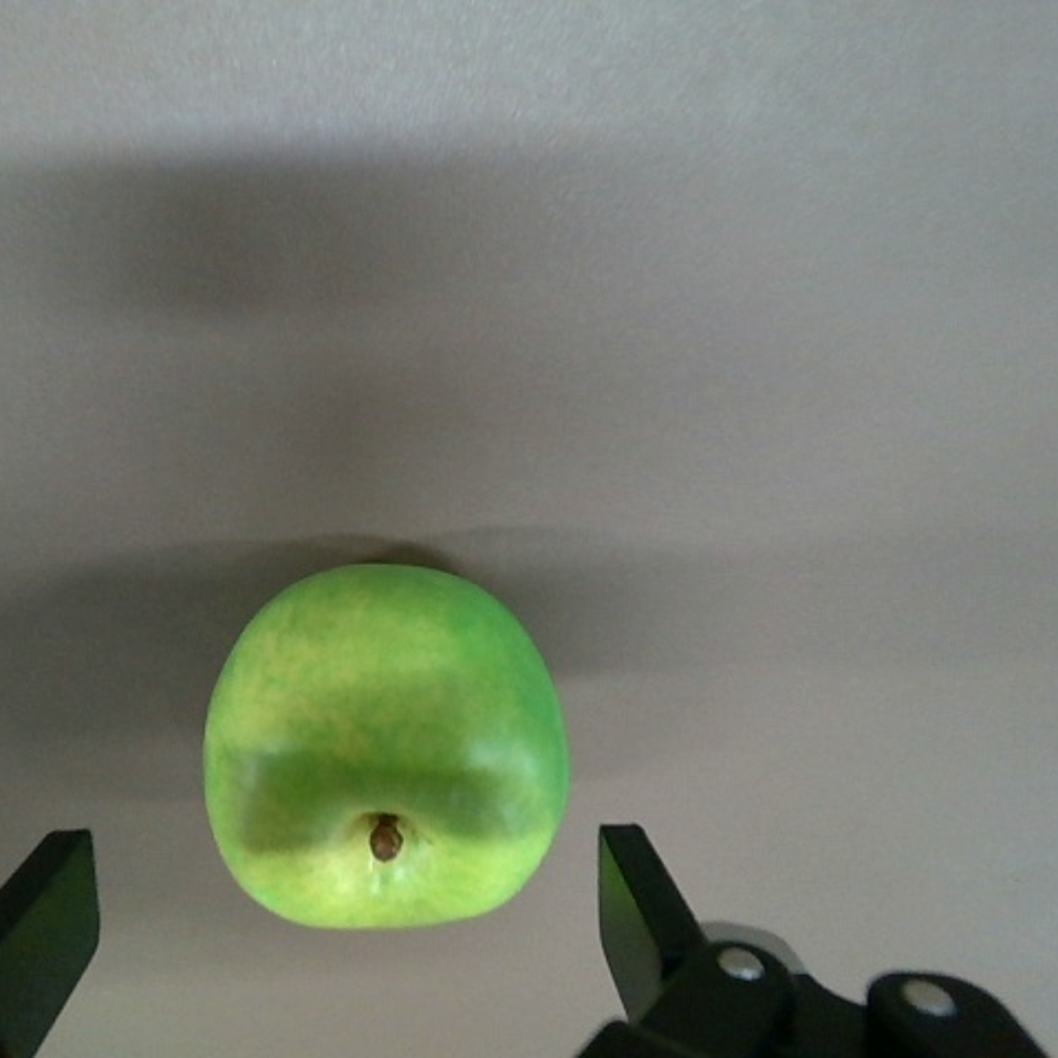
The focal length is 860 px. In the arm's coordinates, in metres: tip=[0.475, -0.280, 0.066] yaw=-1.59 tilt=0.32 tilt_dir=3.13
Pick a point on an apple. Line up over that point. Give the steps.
Apple: pixel (386, 759)
Where the gripper would land: (349, 813)
Error right in the image ≈ 0.008 m
Error up in the image ≈ 0.013 m
Image right, in the arm's axes = (cos(yaw), sin(yaw)) = (cos(-1.59), sin(-1.59)) = (-0.019, -1.000)
Image up, in the arm's axes = (-sin(yaw), cos(yaw)) = (1.000, -0.019)
Move = error right × image right + error up × image up = 0.008 × (-0.019, -1.000) + 0.013 × (1.000, -0.019) = (0.013, -0.008) m
New position = tip + move = (0.475, -0.280) + (0.013, -0.008) = (0.488, -0.288) m
Distance to move = √(0.013² + (-0.008)²) = 0.015 m
Lined up before moving (within 0.02 m)? 0.015 < 0.02, so yes
